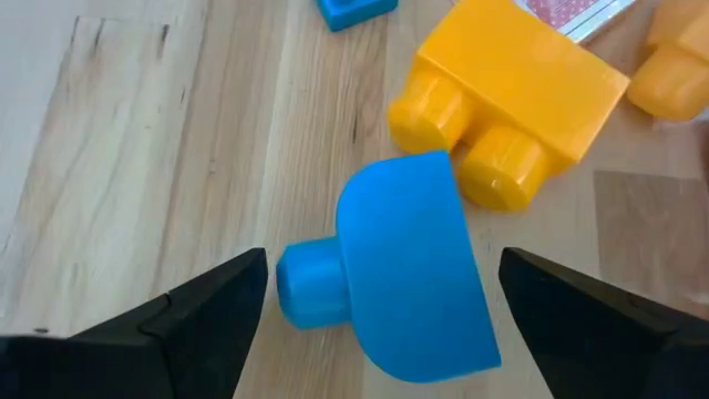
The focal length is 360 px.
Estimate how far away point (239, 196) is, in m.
0.14
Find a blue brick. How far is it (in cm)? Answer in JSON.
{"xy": [404, 266], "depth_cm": 9.9}
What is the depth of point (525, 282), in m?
0.09
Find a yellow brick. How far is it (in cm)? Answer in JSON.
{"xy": [510, 100], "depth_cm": 11.3}
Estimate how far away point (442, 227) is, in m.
0.10
